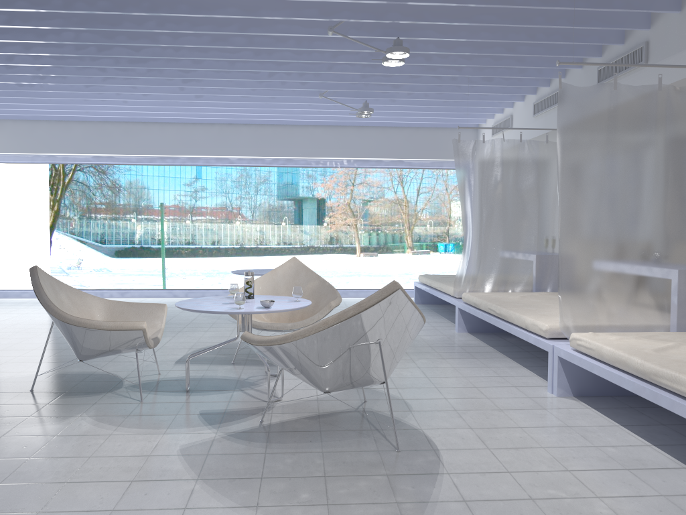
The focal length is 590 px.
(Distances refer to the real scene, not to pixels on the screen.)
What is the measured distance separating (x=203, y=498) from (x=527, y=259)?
4.39 metres

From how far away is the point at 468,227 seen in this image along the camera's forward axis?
578cm

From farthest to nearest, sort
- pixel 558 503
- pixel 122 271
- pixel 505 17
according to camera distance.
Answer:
pixel 122 271 > pixel 505 17 > pixel 558 503

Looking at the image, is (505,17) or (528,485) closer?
(528,485)

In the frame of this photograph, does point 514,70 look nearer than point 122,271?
Yes

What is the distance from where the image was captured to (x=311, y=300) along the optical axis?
4.73m

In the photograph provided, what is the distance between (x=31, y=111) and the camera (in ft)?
25.4

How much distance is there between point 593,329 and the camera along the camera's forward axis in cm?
354

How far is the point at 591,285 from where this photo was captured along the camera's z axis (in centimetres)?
357

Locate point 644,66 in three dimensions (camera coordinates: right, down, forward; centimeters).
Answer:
(179, -113, 352)

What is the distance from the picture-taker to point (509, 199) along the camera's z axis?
18.9 feet

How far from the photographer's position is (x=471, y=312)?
5.25 m

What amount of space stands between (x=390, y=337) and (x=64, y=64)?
4342mm

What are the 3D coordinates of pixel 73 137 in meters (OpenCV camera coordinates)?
(-3.70, -1.65, 8.15)

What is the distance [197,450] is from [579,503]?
62.2 inches

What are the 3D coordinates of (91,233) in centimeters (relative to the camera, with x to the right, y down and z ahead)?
(-421, -41, 995)

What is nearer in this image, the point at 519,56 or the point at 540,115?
the point at 519,56

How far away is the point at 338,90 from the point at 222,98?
1.37m

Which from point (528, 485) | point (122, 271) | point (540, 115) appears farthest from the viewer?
point (122, 271)

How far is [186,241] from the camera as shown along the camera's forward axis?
33.0ft

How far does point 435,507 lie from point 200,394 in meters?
1.85

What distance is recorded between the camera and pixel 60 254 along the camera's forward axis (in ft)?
32.6

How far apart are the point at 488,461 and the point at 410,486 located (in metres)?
0.44
